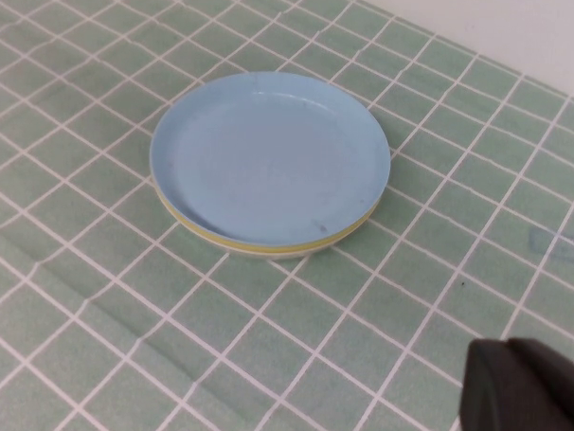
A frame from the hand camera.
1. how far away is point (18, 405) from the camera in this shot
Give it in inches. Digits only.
13.8
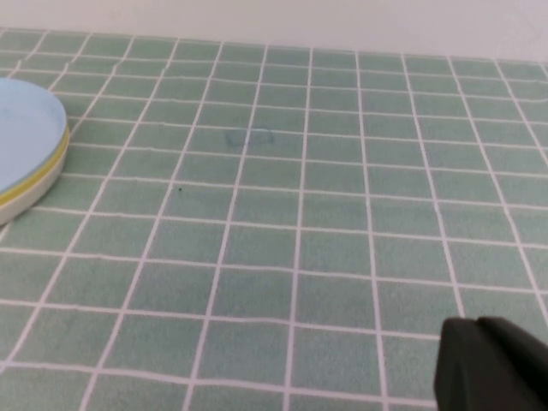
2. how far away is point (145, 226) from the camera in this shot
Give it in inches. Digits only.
13.8
